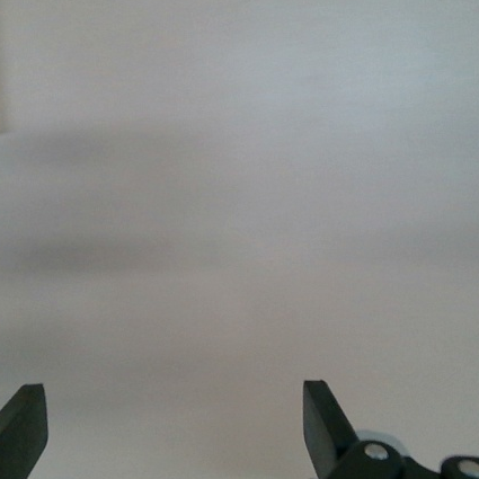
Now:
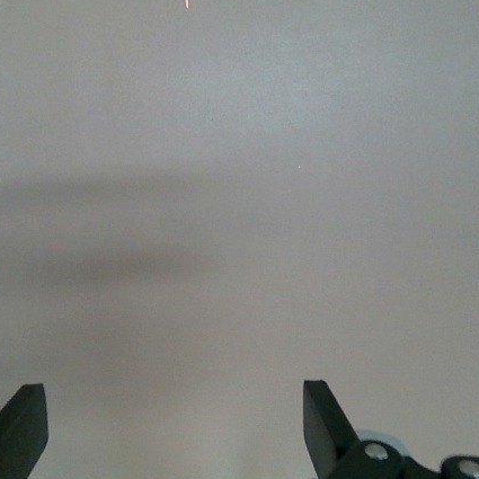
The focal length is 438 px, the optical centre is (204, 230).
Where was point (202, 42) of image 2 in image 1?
out of view
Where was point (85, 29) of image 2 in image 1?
[344, 3]
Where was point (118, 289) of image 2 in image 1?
[330, 352]
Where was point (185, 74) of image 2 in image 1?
[473, 75]
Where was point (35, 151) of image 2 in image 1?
[247, 170]
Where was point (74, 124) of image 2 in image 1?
[308, 136]
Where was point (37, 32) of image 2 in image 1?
[276, 3]
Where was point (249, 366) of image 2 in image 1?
[476, 449]
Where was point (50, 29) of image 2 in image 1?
[294, 0]
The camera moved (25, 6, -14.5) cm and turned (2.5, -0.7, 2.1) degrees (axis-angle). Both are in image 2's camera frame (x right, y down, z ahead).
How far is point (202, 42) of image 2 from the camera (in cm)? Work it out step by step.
Match in image 1: out of view, so can't triangulate
Depth ≈ 50.6 cm
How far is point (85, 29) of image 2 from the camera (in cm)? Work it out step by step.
Match in image 1: (344, 3)
Lens distortion: small
Corrected for the turn = (344, 3) rotated by (-2.5, 0.7, -2.1) degrees = (339, 21)
Disparity in x = 339 − 85 = 254 px
Pixels from centre = 339 − 204 = 135 px
Depth = (focal length × move right − pixels from centre × move ahead) ÷ disparity = (438 × 25 − 135 × (-14.5)) ÷ 254 = (10950 − (-1957.5)) ÷ 254 = 12907.5 ÷ 254 = 50.8 cm
